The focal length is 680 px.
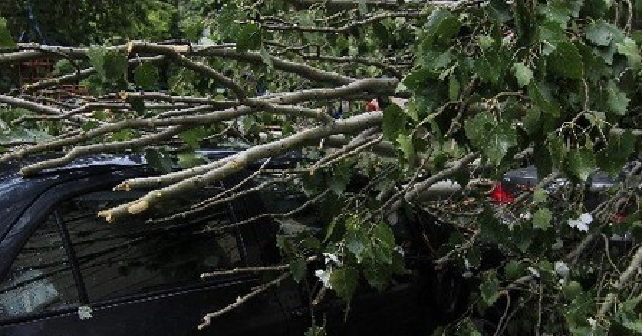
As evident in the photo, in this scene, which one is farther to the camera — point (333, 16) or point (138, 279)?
point (333, 16)

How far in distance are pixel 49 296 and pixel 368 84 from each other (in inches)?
70.9

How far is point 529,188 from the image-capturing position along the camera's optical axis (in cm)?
351

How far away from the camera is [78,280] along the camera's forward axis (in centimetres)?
239

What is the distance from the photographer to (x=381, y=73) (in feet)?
14.1

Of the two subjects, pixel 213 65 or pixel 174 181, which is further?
pixel 213 65

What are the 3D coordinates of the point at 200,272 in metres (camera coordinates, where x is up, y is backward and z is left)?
(-0.42, -2.73, 0.48)

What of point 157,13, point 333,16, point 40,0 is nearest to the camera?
point 333,16

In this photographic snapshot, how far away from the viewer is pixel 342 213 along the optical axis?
114 inches

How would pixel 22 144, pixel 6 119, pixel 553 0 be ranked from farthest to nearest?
pixel 6 119 > pixel 22 144 > pixel 553 0

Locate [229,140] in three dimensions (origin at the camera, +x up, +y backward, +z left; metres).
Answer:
(0.15, -3.75, 0.50)

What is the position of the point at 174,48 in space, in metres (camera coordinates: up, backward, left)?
(0.47, -2.65, 0.57)

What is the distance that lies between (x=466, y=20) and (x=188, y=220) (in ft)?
4.42

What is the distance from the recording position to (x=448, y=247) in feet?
11.6

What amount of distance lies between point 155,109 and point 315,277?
124 centimetres

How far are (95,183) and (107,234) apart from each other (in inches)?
7.8

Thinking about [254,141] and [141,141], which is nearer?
[141,141]

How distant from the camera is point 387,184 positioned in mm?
3099

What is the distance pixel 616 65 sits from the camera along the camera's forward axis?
258cm

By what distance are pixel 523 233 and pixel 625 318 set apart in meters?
0.57

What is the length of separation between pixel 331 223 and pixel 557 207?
1662 mm

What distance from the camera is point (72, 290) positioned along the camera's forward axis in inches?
93.2

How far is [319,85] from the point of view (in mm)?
4227
